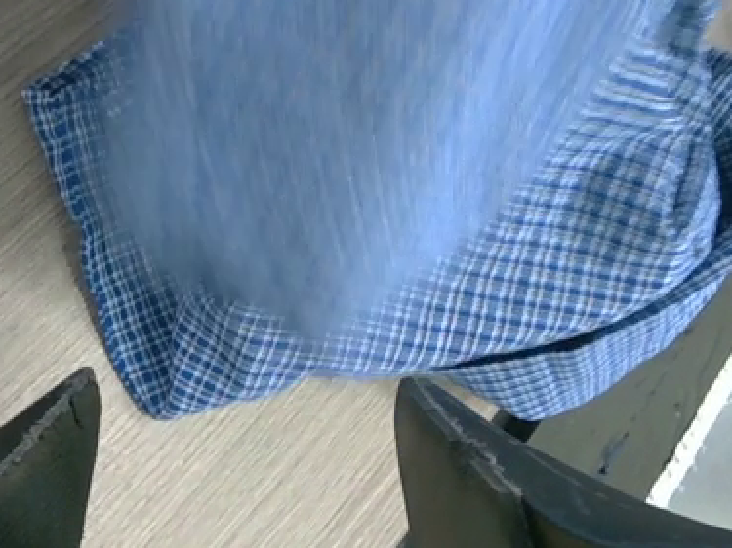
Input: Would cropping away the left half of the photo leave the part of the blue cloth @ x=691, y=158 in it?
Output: yes
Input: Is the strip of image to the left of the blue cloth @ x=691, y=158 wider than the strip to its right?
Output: yes
